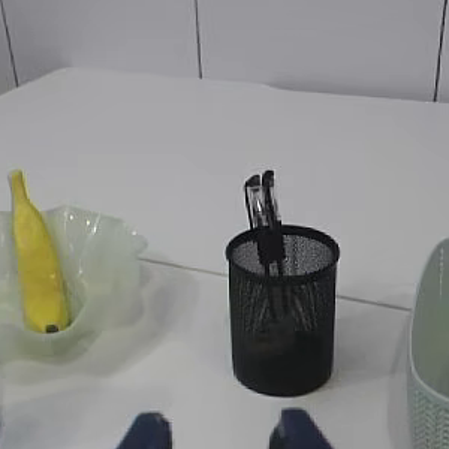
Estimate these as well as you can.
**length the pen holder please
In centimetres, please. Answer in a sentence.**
Along its longest axis, the pen holder measures 12.8 cm.

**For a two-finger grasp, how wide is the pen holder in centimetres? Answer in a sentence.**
The physical width of the pen holder comes out to 7.5 cm.

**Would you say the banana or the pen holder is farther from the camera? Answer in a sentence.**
Between the banana and the pen holder, the one lying at greater depth is the banana.

